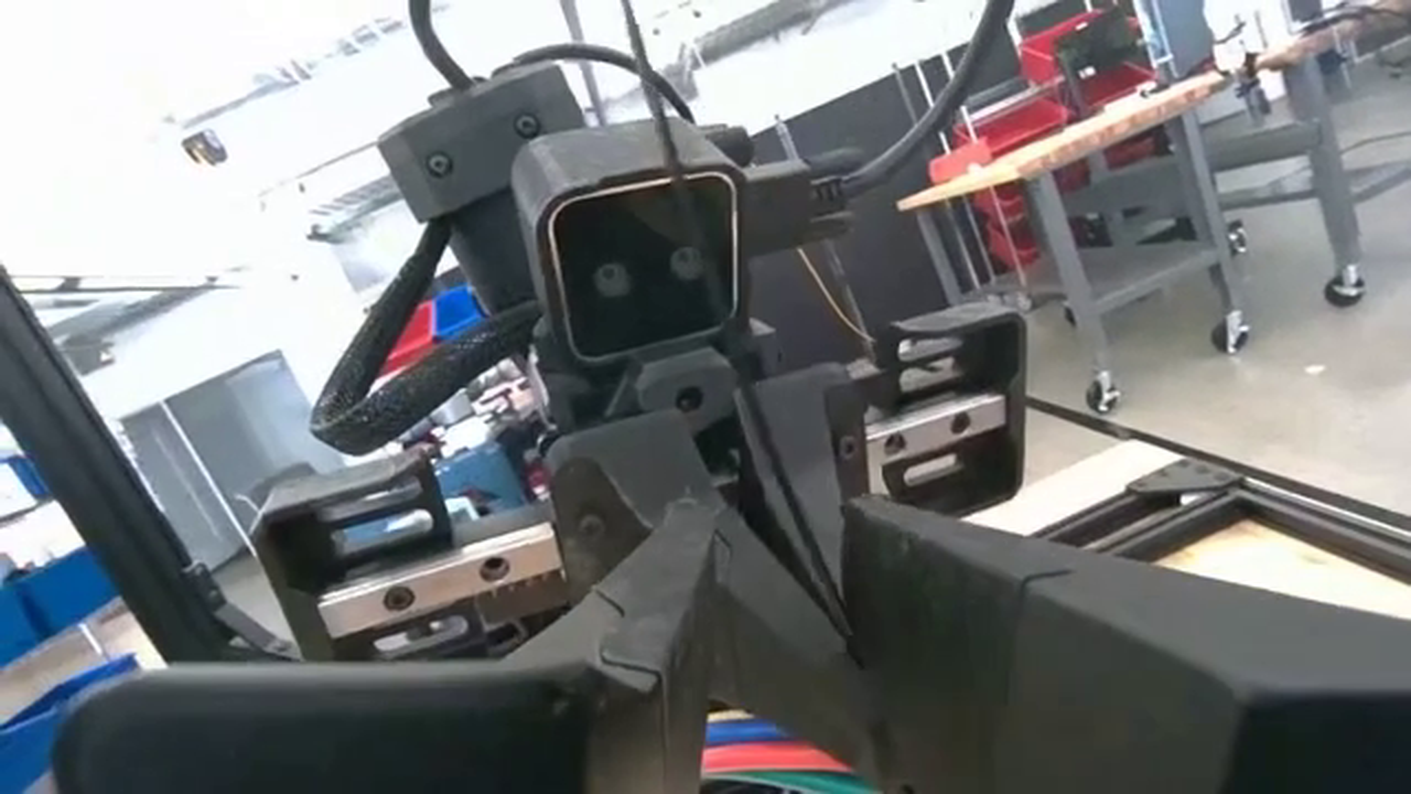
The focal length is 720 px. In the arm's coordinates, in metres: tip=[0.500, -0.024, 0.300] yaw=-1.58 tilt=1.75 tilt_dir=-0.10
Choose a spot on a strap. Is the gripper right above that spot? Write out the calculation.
Strap: at (794, 519)
Spot straight below the gripper: (829, 635)
Gap right in the image ~ 0.003 m
Gap up in the image ~ 0.025 m
Image right, in the arm's axes = (cos(yaw), sin(yaw)) = (cos(-1.58), sin(-1.58)) = (-0.009, -1.000)
Image up, in the arm's axes = (-sin(yaw), cos(yaw)) = (1.000, -0.009)
Move = gap right * image right + gap up * image up = 0.003 * (-0.009, -1.000) + 0.025 * (1.000, -0.009) = (0.025, -0.003) m
Target = tip + move = (0.500, -0.024) + (0.025, -0.003) = (0.525, -0.027) m
Length of the move = sqrt(0.025**2 + (-0.003)**2) = 0.025 m
Lined up (within 0.02 m)? 0.025 >= 0.02, so no
